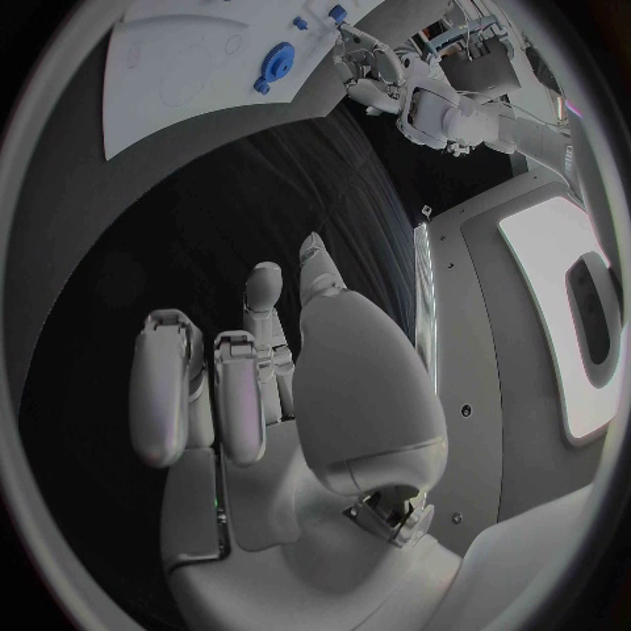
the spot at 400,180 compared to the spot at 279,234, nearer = spot at 279,234
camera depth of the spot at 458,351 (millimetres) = 1160
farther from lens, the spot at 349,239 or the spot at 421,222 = spot at 421,222
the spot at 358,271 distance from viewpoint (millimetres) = 962
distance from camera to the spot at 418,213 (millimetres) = 2498
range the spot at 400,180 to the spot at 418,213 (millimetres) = 588
